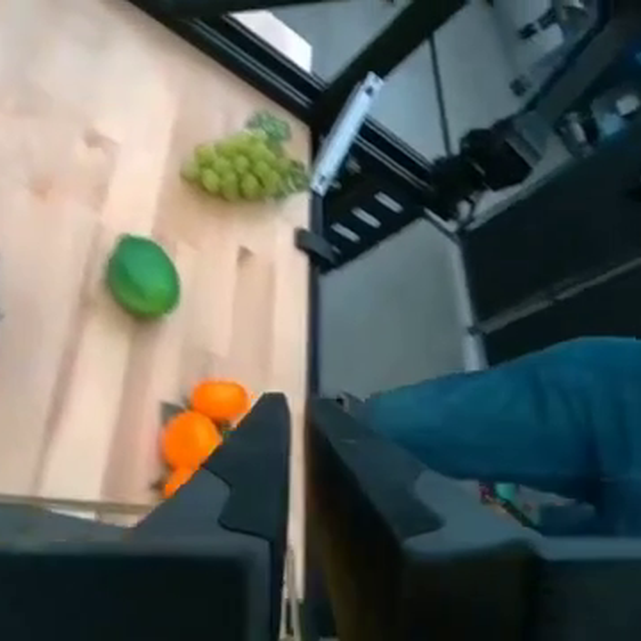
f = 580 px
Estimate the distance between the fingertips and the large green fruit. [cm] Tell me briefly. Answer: About 34.4 cm.
